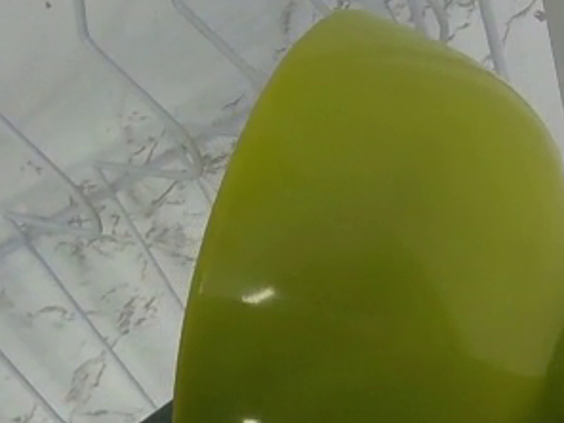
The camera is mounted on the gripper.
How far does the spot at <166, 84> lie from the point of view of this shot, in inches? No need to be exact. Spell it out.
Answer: eleven inches
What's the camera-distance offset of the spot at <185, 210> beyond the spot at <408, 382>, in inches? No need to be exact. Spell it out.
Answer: eight inches
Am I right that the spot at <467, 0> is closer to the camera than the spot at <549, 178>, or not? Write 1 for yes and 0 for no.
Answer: 0
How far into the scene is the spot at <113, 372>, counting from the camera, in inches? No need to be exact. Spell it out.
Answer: twelve inches
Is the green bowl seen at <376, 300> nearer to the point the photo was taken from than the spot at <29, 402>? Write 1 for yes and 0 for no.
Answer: 1
